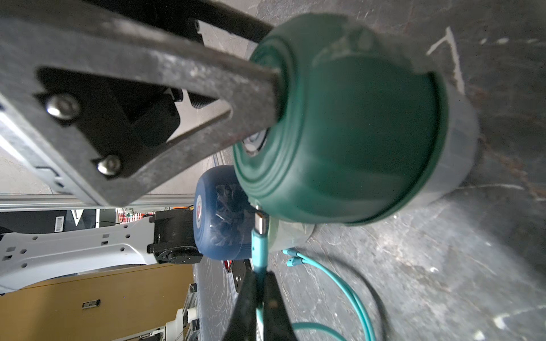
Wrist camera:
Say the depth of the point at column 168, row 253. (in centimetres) 32.5 centimetres.
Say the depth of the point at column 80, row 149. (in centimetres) 6.1 centimetres.
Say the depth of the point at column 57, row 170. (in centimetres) 6.5 centimetres.
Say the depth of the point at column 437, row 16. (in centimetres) 11.8 centimetres.
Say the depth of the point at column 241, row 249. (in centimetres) 16.6 centimetres.
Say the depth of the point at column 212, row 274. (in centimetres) 55.0 centimetres.
